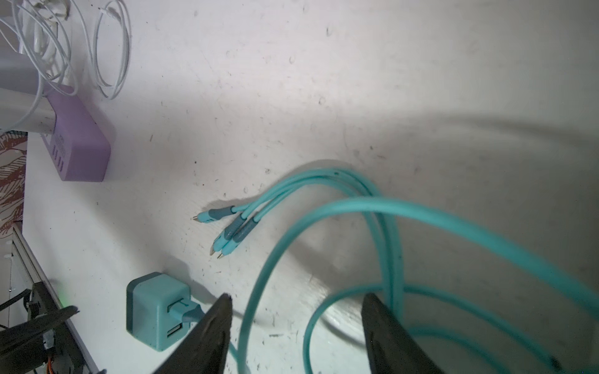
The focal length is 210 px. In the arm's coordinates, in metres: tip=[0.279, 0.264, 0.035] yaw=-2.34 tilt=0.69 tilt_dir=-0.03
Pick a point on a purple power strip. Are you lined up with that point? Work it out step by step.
Purple power strip: at (78, 144)
Going straight down, the gripper lands at: (318, 281)
Gap right in the picture ≈ -0.252 m
Gap up in the picture ≈ 0.091 m
Picture right, in the arm's axes = (cos(yaw), sin(yaw)) = (cos(-2.34), sin(-2.34)) = (-0.696, -0.718)
Picture up, in the arm's axes = (-sin(yaw), cos(yaw)) = (0.718, -0.696)
Move = gap right · picture right + gap up · picture up = -0.252 · (-0.696, -0.718) + 0.091 · (0.718, -0.696) = (0.241, 0.118) m
New position = tip + move = (0.279, 0.264) + (0.241, 0.118) = (0.520, 0.382) m
Length of the move = √(0.241² + 0.118²) = 0.268 m
Lined up (within 0.02 m)? 0.268 ≥ 0.02, so no
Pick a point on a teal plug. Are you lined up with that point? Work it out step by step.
Teal plug: at (163, 309)
Going straight down, the gripper lands at: (318, 281)
Gap right in the picture ≈ -0.112 m
Gap up in the picture ≈ -0.032 m
Picture right, in the arm's axes = (cos(yaw), sin(yaw)) = (cos(-2.34), sin(-2.34)) = (-0.696, -0.718)
Picture up, in the arm's axes = (-sin(yaw), cos(yaw)) = (0.718, -0.696)
Move = gap right · picture right + gap up · picture up = -0.112 · (-0.696, -0.718) + (-0.032) · (0.718, -0.696) = (0.055, 0.103) m
New position = tip + move = (0.279, 0.264) + (0.055, 0.103) = (0.334, 0.367) m
Length of the move = √(0.055² + 0.103²) = 0.117 m
Lined up (within 0.02 m)? 0.117 ≥ 0.02, so no
